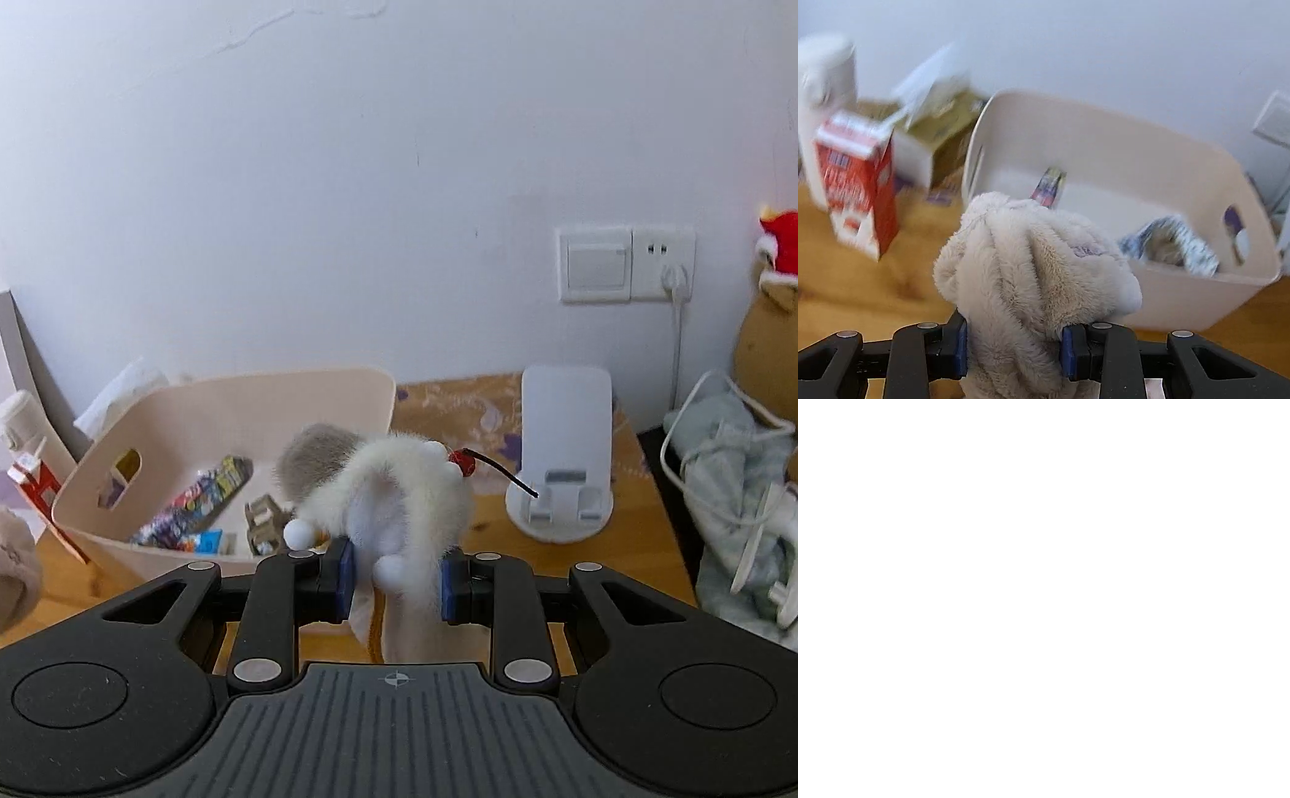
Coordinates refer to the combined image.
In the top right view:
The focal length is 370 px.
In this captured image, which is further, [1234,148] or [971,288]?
[1234,148]

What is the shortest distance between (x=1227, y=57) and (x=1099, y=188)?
10.92 inches

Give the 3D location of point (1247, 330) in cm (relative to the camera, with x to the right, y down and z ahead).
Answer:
(25.9, 16.1, 38.8)

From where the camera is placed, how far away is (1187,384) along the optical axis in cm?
6.9

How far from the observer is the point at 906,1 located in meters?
0.44

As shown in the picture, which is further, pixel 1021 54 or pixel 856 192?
pixel 1021 54

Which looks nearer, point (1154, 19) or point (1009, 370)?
point (1009, 370)

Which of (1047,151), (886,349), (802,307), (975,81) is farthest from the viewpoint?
(975,81)

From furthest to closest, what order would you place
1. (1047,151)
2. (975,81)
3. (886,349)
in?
(975,81), (1047,151), (886,349)

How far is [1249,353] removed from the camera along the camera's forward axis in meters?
0.36

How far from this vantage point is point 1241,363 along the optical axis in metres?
0.07

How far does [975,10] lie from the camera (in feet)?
1.46

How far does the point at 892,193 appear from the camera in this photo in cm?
31.2

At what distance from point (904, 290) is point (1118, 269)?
0.835 ft

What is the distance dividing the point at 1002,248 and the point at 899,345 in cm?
4.8

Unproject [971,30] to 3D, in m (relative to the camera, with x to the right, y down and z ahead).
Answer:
(-0.098, -0.238, 0.466)

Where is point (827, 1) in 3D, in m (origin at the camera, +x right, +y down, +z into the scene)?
(-0.317, -0.303, 0.417)

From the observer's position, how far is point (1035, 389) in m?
0.12

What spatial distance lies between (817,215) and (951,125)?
183 millimetres

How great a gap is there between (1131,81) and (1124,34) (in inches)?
2.90

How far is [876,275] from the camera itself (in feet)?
1.04

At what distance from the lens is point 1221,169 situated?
402 mm

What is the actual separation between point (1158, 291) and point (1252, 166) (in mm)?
413
